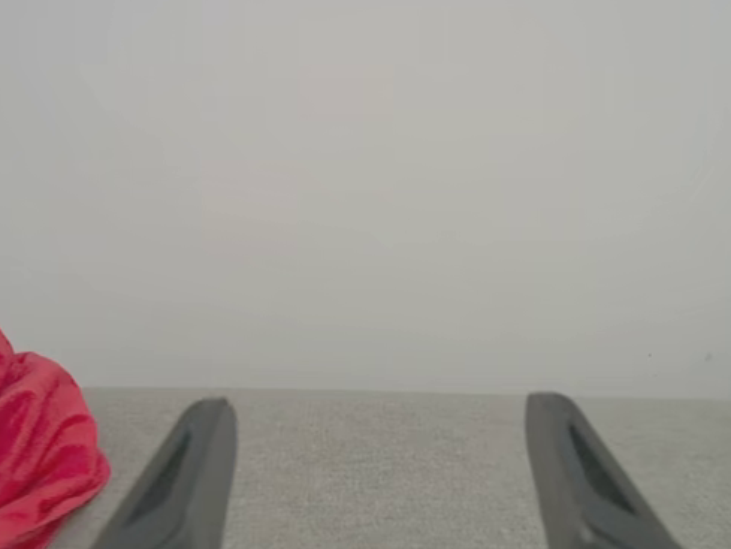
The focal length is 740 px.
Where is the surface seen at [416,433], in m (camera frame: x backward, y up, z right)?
(-0.409, -0.089, 0.028)

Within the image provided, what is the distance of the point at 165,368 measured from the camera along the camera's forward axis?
2.240 ft

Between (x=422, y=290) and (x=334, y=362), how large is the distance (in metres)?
0.109

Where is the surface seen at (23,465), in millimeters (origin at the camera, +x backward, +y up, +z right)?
(-343, -89, -160)

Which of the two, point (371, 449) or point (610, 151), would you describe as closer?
point (371, 449)

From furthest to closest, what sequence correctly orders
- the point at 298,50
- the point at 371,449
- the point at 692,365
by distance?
the point at 692,365 → the point at 298,50 → the point at 371,449

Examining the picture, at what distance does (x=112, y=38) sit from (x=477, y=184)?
1.060 feet

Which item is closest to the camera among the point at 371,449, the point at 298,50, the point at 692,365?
the point at 371,449

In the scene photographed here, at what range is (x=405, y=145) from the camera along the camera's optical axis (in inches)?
25.15

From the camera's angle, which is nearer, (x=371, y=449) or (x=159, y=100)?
(x=371, y=449)

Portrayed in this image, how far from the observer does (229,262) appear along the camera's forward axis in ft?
2.151

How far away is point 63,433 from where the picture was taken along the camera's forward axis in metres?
0.367

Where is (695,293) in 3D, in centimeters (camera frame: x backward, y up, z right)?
(-72.8, -2.0, 33.0)

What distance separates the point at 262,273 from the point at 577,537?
0.597 m

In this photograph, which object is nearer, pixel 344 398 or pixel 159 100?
pixel 344 398

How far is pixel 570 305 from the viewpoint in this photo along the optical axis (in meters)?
0.714

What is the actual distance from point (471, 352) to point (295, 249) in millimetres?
202

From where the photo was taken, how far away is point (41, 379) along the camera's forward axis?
1.233 ft

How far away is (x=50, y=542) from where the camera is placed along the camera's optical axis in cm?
32.2

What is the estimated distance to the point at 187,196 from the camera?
63.0 cm

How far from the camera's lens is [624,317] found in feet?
2.386

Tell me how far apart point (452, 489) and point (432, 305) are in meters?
0.345

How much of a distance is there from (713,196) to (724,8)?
0.170m
